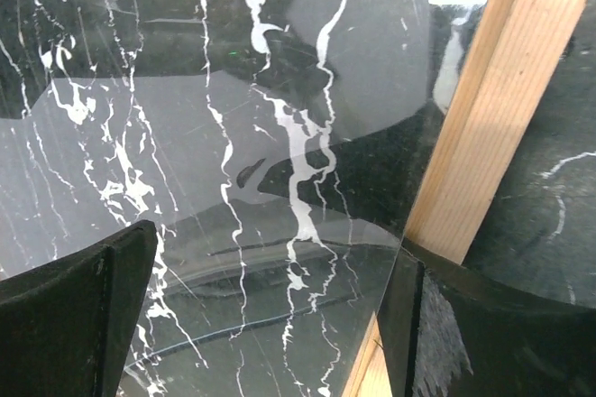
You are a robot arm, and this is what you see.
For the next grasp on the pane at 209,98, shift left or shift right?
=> Left
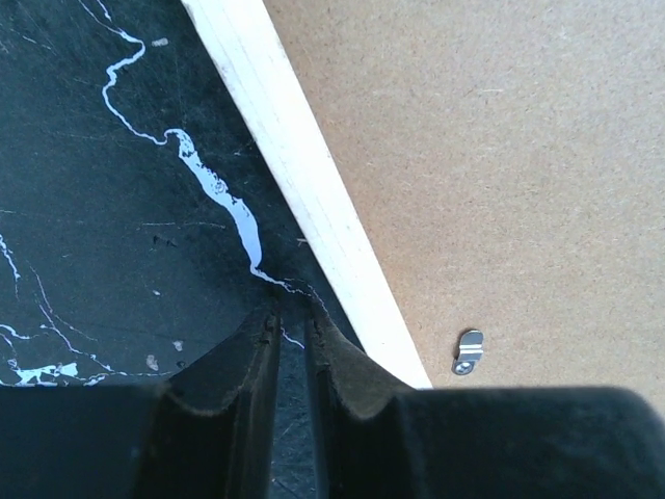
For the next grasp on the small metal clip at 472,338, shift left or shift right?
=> Right
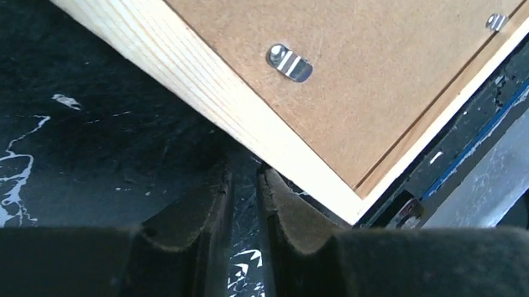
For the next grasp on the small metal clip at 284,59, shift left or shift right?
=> Right
